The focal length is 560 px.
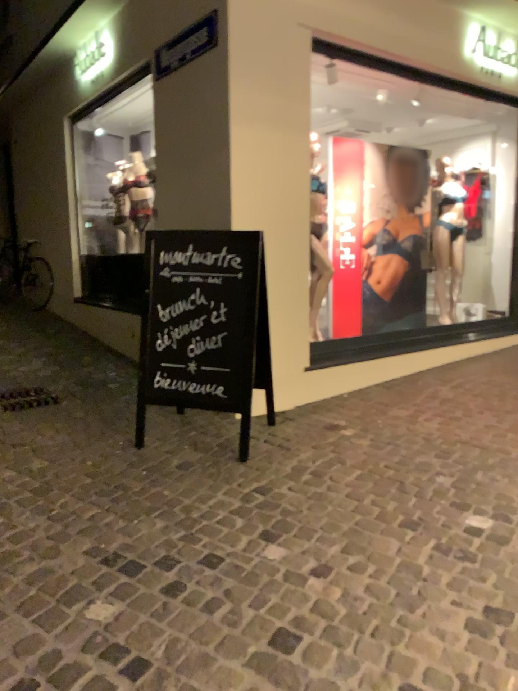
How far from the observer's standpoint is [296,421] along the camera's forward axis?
372 cm

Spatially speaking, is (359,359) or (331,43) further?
(359,359)

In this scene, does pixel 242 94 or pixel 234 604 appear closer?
pixel 234 604

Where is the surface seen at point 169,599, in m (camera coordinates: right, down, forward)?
(-0.30, 0.90, 1.94)

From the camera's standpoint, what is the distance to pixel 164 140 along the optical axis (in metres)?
3.91

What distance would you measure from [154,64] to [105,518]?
324 centimetres

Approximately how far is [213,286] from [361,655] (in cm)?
194

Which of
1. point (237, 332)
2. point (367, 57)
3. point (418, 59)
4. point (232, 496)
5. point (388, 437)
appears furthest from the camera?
point (418, 59)

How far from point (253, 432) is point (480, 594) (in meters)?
1.79

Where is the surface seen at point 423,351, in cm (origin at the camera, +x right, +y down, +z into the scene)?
(143, 11, 489)

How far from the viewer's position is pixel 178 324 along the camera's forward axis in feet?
10.4

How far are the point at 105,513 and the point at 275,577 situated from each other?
2.90ft

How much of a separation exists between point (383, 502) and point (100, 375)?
2812 mm

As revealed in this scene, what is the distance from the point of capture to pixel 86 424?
360 cm

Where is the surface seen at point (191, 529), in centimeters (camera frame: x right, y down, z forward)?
(-28, 81, 238)

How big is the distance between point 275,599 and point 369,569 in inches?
15.3

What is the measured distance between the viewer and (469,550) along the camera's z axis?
2.19 m

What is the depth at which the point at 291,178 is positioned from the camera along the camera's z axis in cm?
378

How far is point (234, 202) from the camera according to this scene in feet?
11.5

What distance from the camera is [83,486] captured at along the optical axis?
2.77m

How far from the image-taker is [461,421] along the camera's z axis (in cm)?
363

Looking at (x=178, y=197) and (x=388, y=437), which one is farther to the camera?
(x=178, y=197)

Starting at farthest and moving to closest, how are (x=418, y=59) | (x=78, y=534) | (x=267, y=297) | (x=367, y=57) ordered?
1. (x=418, y=59)
2. (x=367, y=57)
3. (x=267, y=297)
4. (x=78, y=534)
